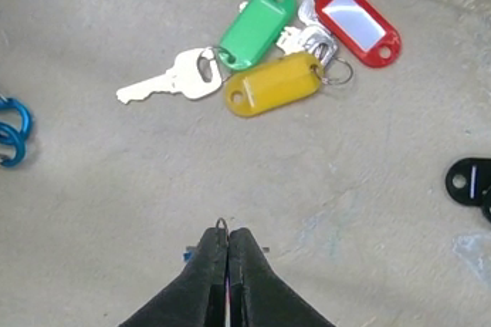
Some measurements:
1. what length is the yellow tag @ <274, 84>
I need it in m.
Roughly 0.049 m.
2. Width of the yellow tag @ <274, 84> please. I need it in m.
I'd estimate 0.021 m.
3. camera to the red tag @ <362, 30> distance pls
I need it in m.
Depth: 0.267 m.
